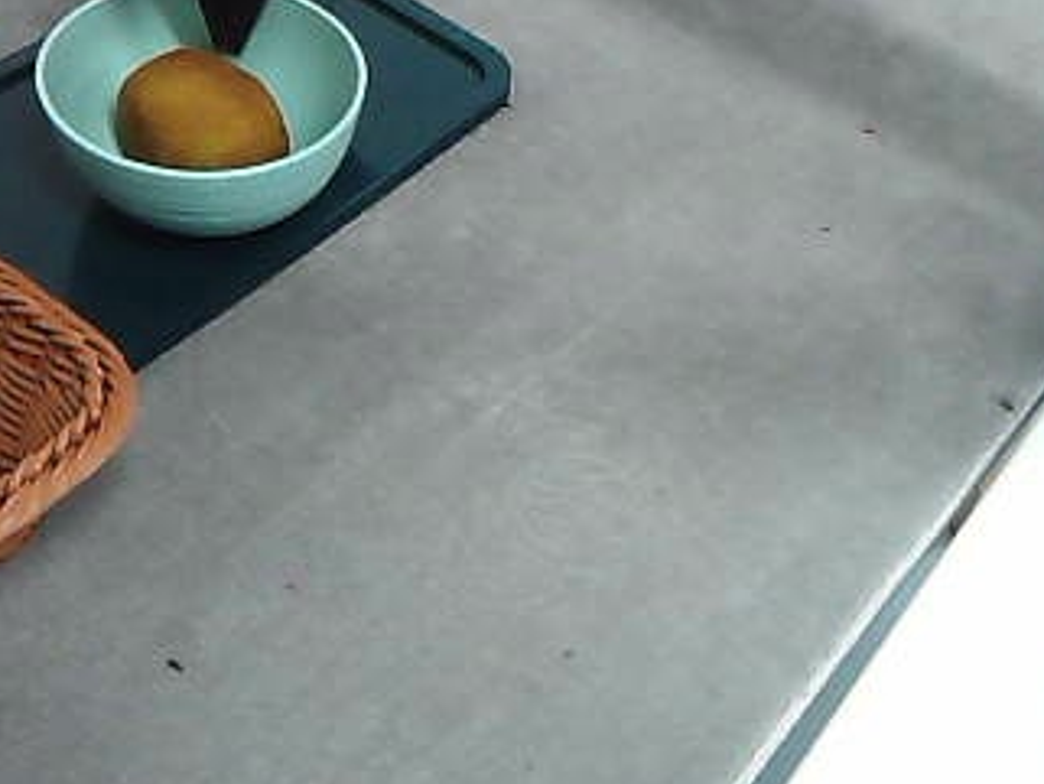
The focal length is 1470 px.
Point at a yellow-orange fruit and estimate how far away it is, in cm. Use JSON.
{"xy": [203, 108], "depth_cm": 55.5}
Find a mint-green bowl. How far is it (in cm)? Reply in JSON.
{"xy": [177, 200], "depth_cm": 53.8}
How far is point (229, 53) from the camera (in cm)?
59.3
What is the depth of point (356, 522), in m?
0.495
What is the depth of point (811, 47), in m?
0.707
